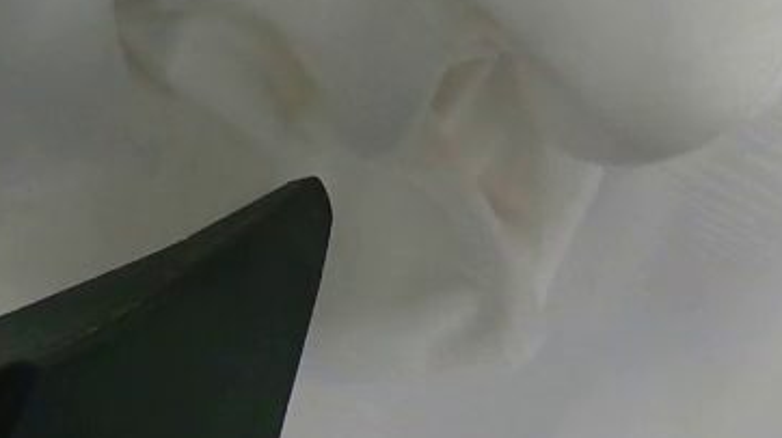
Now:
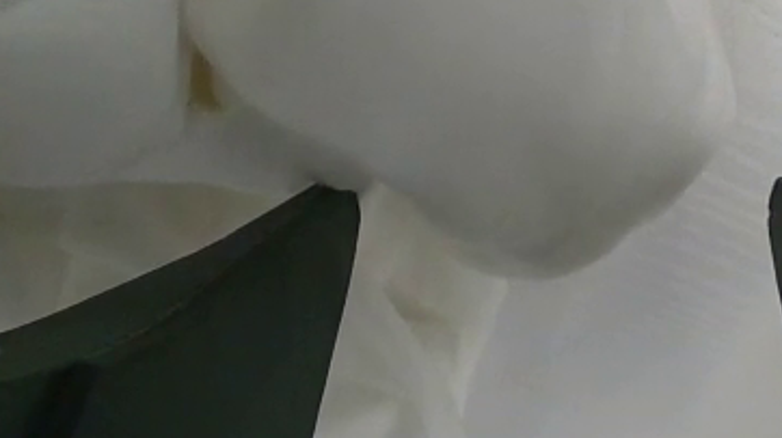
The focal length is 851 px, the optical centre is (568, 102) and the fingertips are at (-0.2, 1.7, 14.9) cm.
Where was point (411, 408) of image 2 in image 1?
[494, 296]
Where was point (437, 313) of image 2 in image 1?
[522, 214]
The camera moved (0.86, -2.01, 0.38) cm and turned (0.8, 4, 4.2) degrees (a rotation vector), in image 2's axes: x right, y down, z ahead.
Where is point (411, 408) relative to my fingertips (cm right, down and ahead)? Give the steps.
In image 1: (494, 296)
Lens distortion: small
Without the rotation = (494, 296) rotated by (-0.8, -4, -4.2) degrees = (448, 317)
Shift in y = 317 - 408 = -91 px
Pixels from centre = 317 - 102 = 215 px
Depth = (focal length * move down - pixels from centre * move ahead) / shift = (851 * (-2.01) - 215 * 0.38) / (-91) = (-1710.51 - 81.7) / (-91) = -1792.21 / (-91) = 19.7 cm
Right of the camera = (x - centre x) * depth / focal length = (411 - 568) * 19.7 / 851 = -3.6 cm
Down from the camera = (y - centre y) * depth / focal length = (408 - 102) * 19.7 / 851 = 7.1 cm
Offset = (right, down, depth) - fingertips = (-3.6, 7.1, 19.7) - (-0.2, 1.7, 14.9) = (-3.4, 5.4, 4.8) cm
Between the fingers? no
